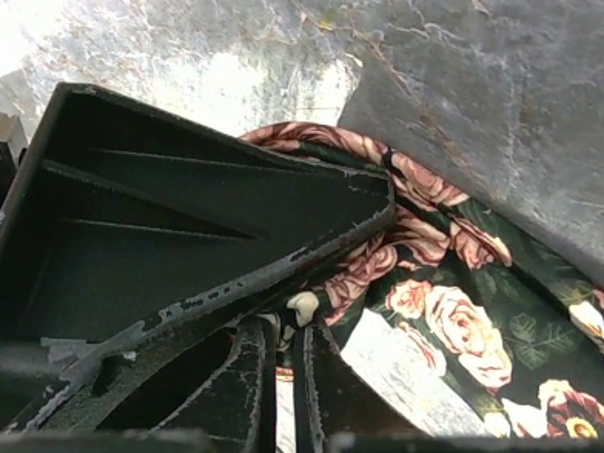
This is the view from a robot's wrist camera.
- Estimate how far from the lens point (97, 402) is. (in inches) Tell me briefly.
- Looks like 4.2 inches.
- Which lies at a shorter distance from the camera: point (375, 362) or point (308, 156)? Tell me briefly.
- It's point (308, 156).
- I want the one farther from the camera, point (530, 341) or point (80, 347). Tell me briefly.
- It's point (530, 341).
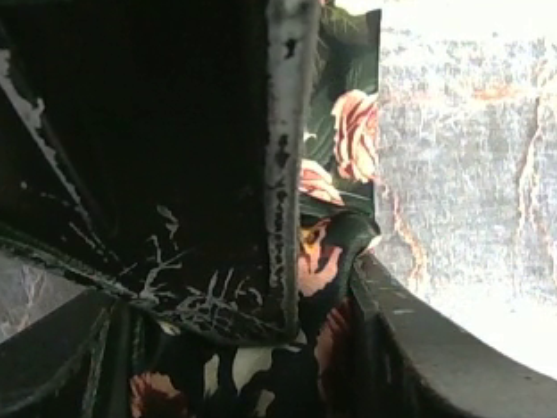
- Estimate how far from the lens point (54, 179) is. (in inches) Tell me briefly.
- Looks like 3.0 inches.
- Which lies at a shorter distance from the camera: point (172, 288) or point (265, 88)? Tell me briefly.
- It's point (265, 88).
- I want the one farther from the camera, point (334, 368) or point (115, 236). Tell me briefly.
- It's point (334, 368).
